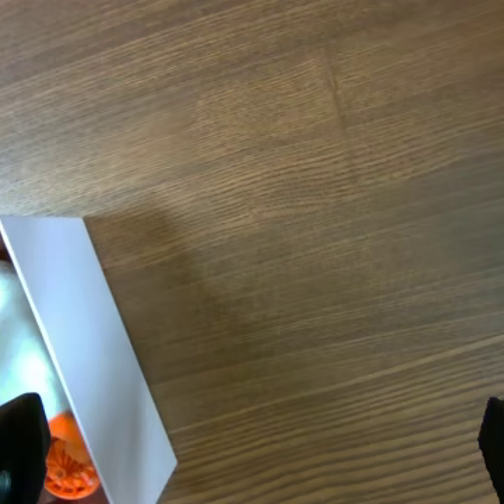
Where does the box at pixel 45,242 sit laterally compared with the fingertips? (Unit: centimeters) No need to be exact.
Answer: 14 cm left
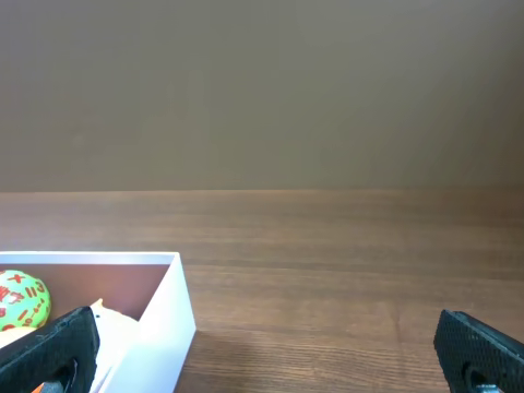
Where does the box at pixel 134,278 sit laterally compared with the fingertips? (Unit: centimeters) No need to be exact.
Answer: 13 cm left
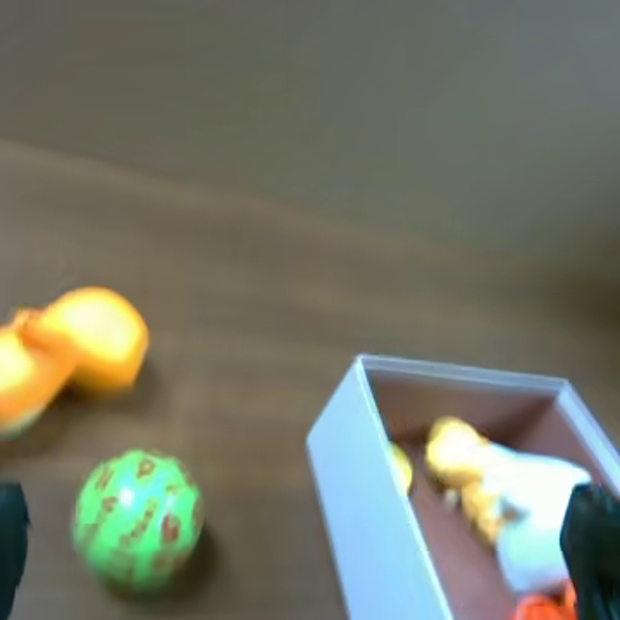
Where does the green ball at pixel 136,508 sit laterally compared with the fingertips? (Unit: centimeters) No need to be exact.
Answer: 8 cm left
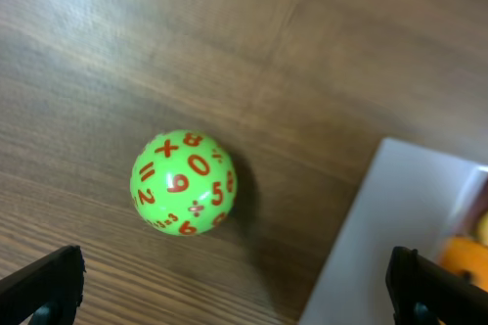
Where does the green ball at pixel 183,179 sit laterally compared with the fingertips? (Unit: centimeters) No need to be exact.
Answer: 3 cm left
